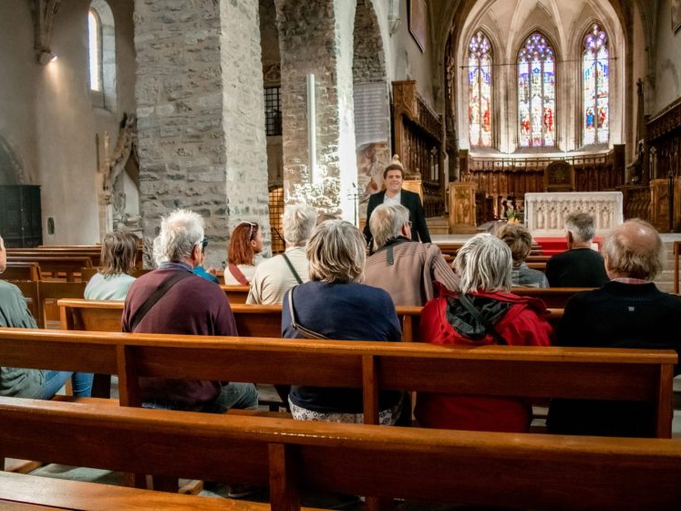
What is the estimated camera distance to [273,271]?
345 cm

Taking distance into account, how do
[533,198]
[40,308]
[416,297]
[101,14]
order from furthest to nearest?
1. [101,14]
2. [533,198]
3. [40,308]
4. [416,297]

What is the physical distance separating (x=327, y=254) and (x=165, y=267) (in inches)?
31.3

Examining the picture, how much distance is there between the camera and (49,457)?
1.67 meters

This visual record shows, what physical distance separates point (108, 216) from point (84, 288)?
11287mm

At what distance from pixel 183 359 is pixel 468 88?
2669 centimetres

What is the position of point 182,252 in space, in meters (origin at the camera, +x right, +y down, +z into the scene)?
(-0.70, -0.01, 2.86)

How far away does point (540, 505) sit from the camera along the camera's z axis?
1.30m

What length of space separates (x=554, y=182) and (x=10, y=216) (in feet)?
50.4

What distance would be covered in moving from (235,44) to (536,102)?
2363cm

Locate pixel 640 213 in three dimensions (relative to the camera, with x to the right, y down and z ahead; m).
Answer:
(6.76, -0.96, 14.36)

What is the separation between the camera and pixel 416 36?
58.9 ft

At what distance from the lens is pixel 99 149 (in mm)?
14982

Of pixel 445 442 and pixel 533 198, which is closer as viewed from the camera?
pixel 445 442

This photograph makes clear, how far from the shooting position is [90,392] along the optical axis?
353 cm

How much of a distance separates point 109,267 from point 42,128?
441 inches

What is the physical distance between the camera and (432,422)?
229cm

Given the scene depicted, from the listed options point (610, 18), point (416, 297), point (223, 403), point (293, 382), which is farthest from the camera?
point (610, 18)

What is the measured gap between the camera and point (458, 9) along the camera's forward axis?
22.3 metres

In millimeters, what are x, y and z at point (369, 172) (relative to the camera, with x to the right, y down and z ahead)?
(619, -1767, 13535)

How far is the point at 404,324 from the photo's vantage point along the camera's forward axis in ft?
9.93

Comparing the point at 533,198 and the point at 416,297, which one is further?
the point at 533,198
